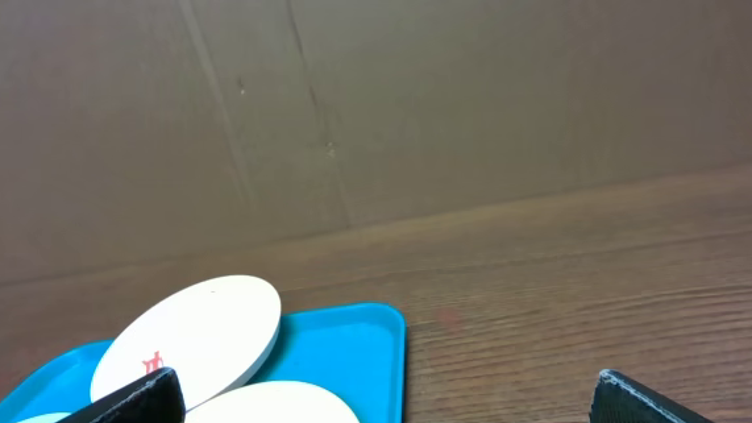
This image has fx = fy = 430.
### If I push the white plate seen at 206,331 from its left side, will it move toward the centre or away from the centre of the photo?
toward the centre

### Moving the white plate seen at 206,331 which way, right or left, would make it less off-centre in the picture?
right

